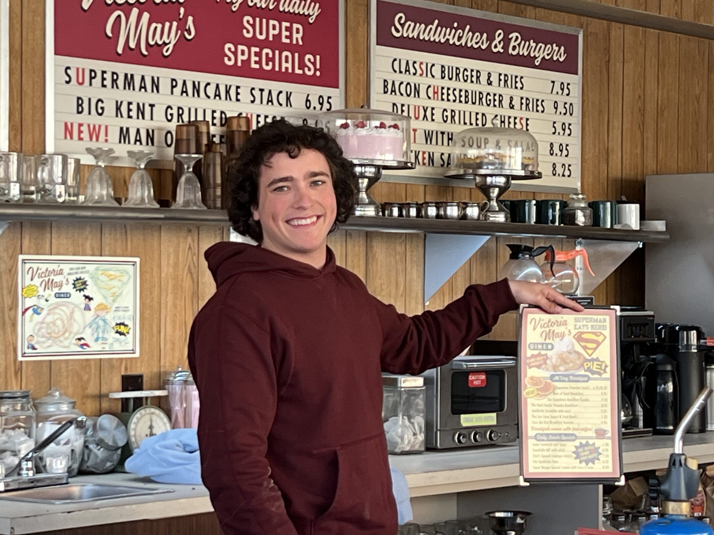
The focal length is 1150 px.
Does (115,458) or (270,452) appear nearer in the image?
(270,452)

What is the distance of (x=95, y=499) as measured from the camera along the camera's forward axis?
287cm

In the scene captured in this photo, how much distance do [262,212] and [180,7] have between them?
1744mm

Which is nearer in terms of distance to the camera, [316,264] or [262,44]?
[316,264]

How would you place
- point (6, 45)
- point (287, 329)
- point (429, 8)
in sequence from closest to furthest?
point (287, 329) < point (6, 45) < point (429, 8)

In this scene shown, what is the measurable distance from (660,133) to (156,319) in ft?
8.82

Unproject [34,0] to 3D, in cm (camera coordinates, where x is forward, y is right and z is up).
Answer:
(344, -96, 80)

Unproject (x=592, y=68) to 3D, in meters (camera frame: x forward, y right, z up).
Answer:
(5.00, 1.02, 0.86)

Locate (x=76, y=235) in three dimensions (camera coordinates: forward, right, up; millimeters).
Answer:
(3523, -857, 97)

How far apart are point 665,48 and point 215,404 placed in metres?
3.91

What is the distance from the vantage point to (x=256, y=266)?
214 cm

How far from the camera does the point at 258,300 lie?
2076mm

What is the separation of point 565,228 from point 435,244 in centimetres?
51

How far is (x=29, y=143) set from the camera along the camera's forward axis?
343 cm

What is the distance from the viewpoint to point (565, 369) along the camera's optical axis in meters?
2.57

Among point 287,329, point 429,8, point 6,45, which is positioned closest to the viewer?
point 287,329

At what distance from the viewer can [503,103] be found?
15.3ft

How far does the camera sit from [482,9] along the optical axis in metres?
4.63

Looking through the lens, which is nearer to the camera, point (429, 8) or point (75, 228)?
point (75, 228)

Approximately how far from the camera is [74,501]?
282 centimetres

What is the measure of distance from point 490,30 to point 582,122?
0.63m

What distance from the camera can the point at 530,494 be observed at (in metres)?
3.92

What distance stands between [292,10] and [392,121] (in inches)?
20.8
